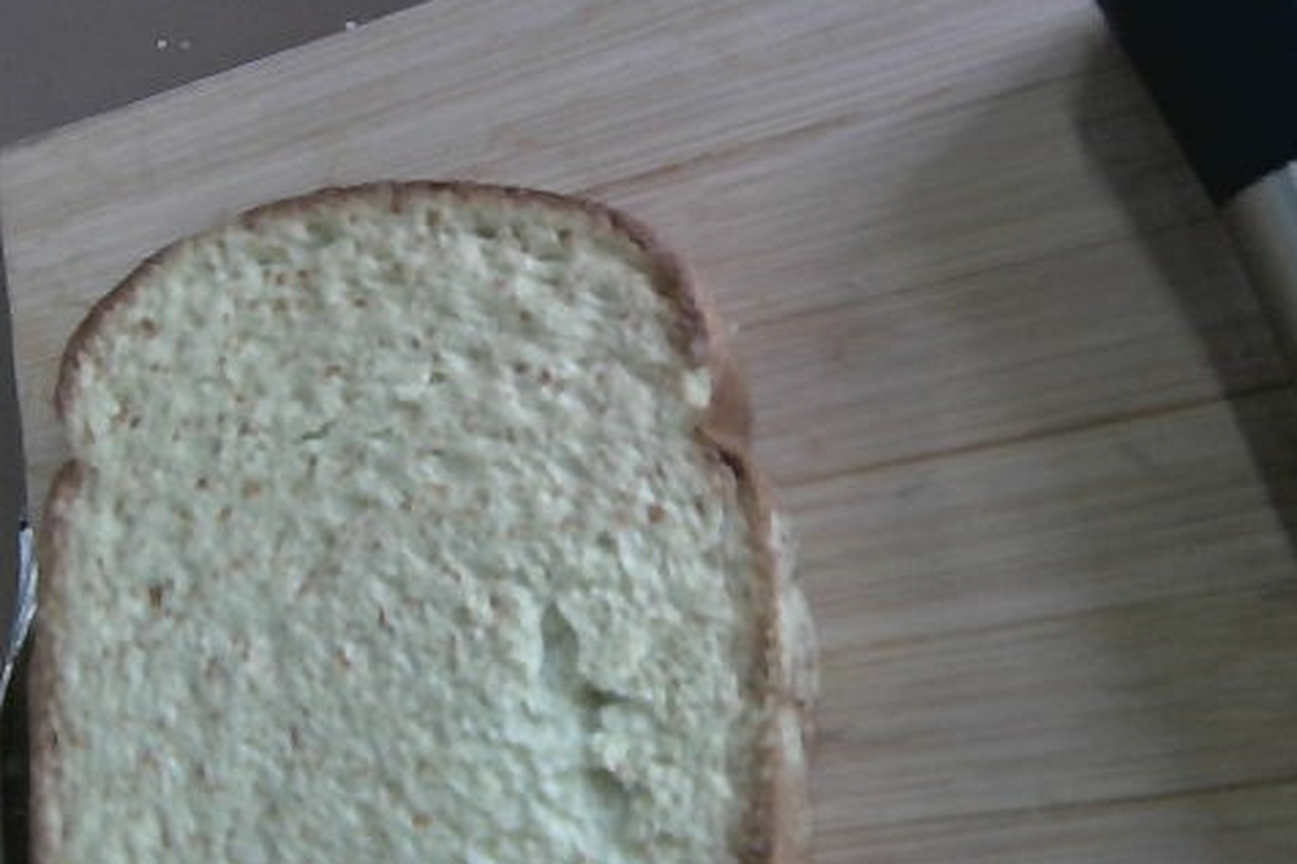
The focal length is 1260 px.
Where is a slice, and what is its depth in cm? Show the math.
Pixel: (391, 647)
Edges: (36, 618), (810, 618)
Size in pixels = 810 − 36 = 774 px
True size ≈ 11.3 cm
Distance = focal length × true size ÷ size in pixels = 1260 × 11.3 ÷ 774 = 18.4 cm
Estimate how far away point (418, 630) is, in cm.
16.7
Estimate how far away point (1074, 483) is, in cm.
16.1
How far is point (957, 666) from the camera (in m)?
0.163
